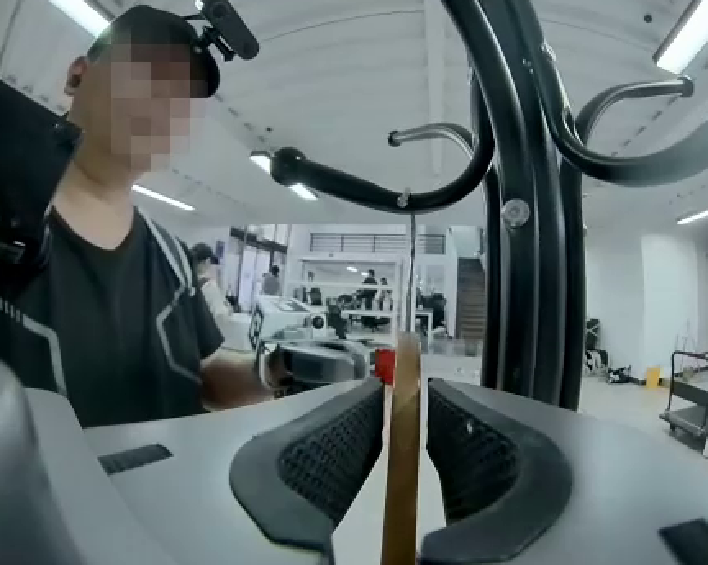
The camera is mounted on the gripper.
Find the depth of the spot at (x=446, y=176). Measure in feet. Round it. Approx. 9 feet
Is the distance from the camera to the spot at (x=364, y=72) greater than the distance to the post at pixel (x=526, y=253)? Yes
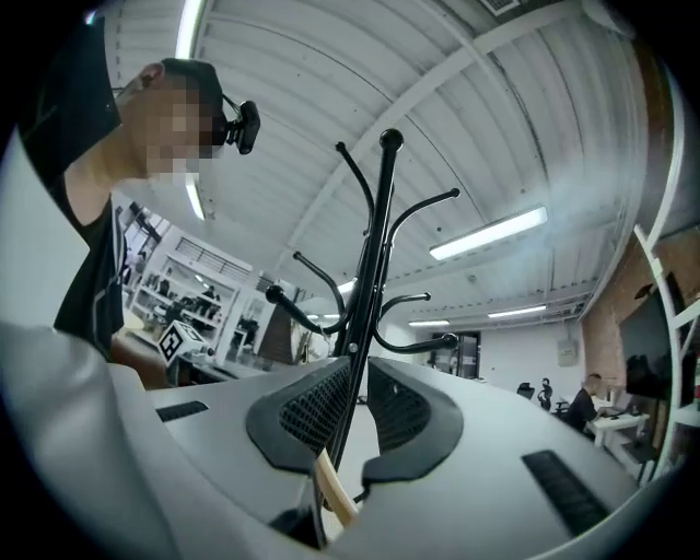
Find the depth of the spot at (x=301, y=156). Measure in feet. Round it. Approx. 5 feet
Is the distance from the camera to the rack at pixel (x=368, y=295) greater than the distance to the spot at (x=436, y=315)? No
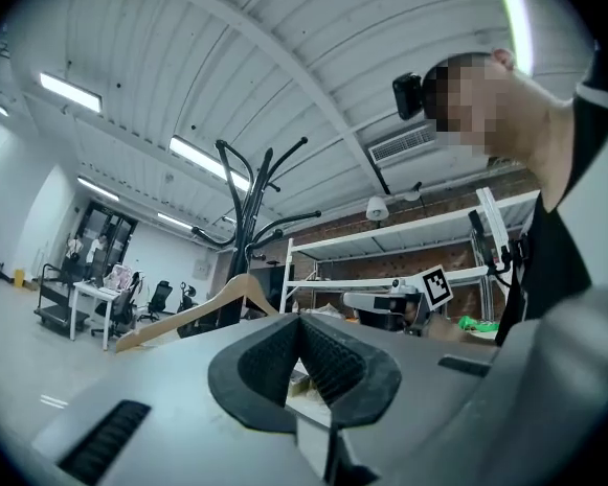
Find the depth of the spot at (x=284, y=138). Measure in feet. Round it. Approx. 5 feet
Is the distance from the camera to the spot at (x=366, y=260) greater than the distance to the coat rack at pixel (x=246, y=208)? Yes
